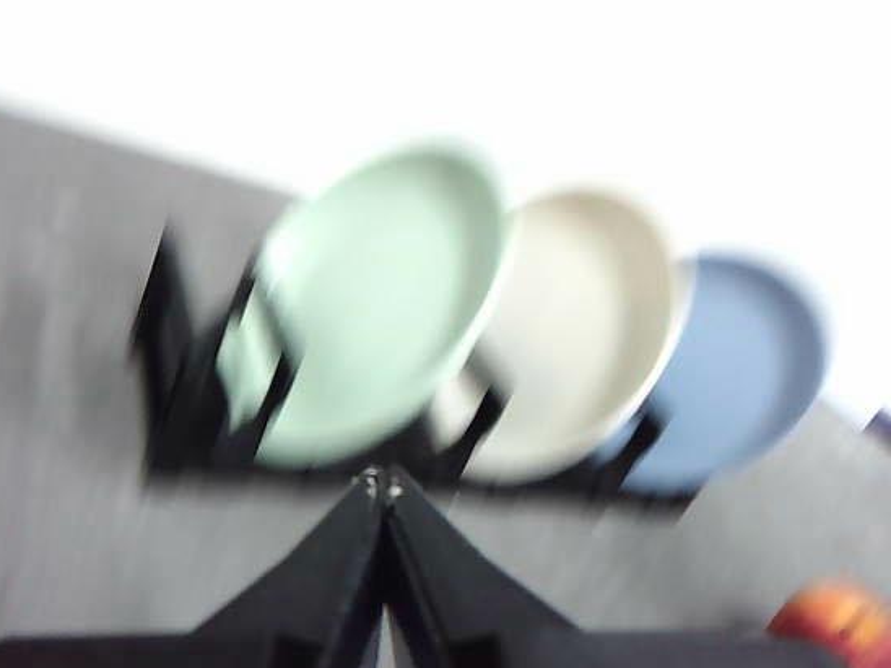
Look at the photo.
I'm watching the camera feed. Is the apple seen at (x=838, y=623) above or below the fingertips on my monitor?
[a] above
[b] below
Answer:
b
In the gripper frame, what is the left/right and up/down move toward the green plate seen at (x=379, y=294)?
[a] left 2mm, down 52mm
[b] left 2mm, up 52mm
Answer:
a
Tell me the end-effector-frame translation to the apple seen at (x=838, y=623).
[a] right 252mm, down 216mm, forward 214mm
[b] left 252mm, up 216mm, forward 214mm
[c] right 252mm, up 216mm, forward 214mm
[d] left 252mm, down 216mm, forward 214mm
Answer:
a
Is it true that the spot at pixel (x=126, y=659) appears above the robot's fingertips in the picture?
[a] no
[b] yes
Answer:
a
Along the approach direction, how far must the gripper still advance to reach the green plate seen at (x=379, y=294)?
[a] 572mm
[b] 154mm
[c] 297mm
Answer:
c
